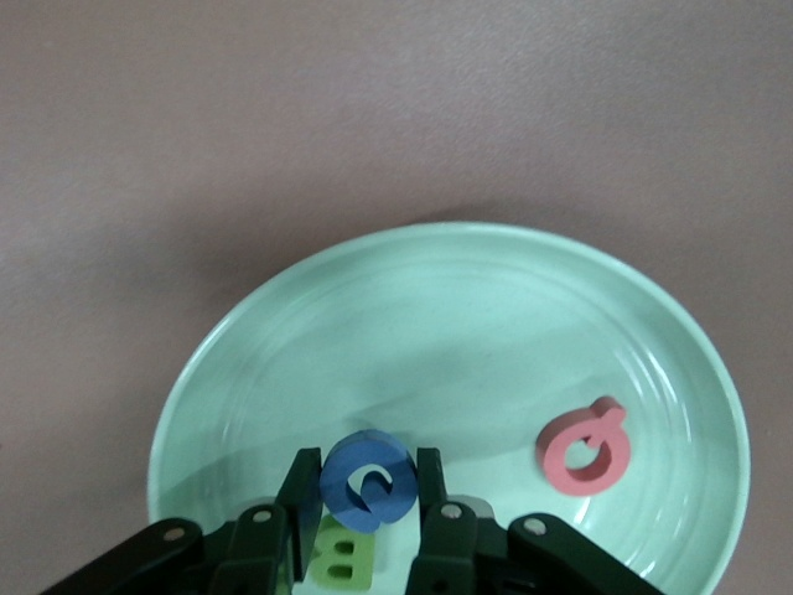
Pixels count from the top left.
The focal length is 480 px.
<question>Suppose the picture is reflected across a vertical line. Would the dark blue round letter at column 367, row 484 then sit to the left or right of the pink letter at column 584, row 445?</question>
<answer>right</answer>
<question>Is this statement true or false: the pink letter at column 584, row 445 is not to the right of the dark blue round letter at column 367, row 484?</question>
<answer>false</answer>
